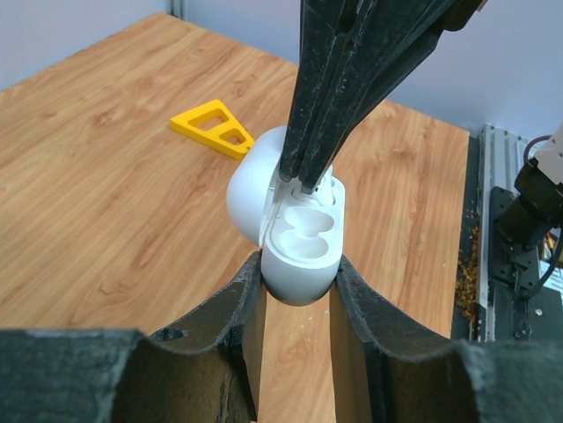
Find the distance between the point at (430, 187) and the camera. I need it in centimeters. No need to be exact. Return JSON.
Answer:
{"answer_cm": 61}
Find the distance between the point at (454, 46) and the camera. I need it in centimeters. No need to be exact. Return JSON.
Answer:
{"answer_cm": 71}
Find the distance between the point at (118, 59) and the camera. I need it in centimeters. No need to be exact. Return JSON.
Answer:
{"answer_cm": 69}
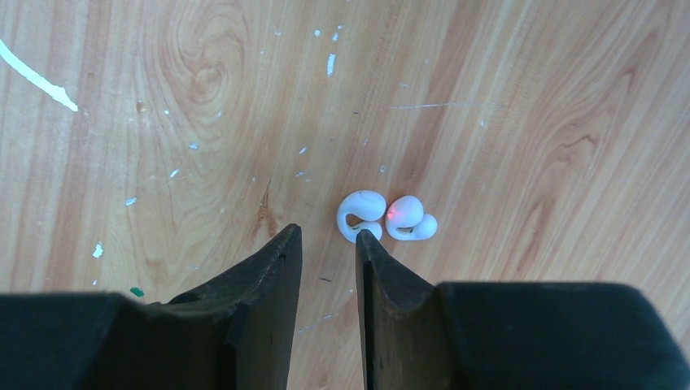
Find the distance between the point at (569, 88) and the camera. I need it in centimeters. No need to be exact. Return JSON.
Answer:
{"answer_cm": 18}
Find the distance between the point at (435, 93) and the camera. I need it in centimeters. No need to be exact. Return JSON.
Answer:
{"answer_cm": 16}
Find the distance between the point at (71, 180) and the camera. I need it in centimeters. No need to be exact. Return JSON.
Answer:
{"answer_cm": 13}
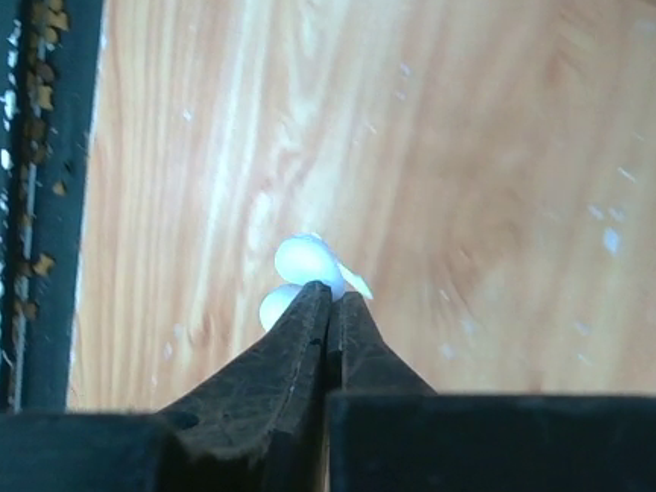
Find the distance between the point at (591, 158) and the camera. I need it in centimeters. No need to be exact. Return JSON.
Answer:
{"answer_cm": 24}
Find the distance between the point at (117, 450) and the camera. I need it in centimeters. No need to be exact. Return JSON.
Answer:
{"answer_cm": 3}
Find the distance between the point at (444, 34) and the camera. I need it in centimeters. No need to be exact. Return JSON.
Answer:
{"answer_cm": 24}
